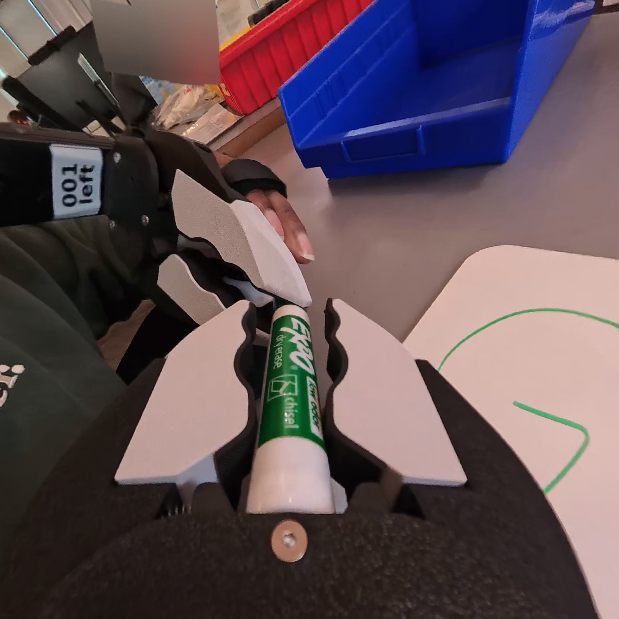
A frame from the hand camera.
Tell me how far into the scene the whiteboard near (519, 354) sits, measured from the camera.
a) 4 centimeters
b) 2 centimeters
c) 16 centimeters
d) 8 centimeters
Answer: c) 16 centimeters
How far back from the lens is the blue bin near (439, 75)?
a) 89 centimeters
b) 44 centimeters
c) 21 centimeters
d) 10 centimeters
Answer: b) 44 centimeters
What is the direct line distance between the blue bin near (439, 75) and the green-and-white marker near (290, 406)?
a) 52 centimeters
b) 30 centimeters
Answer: a) 52 centimeters
